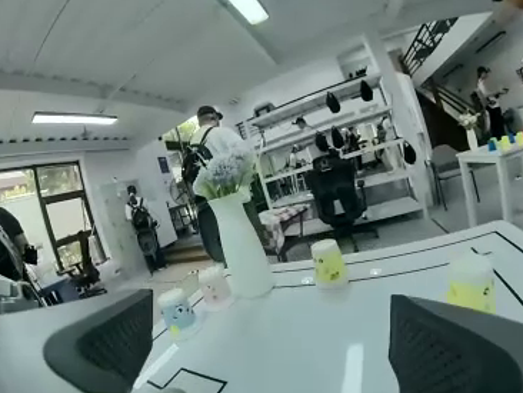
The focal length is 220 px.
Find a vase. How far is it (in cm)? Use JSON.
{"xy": [246, 262], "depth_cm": 46.1}
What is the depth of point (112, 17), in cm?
142.8
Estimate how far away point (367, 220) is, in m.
2.46
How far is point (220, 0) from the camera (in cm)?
160.3
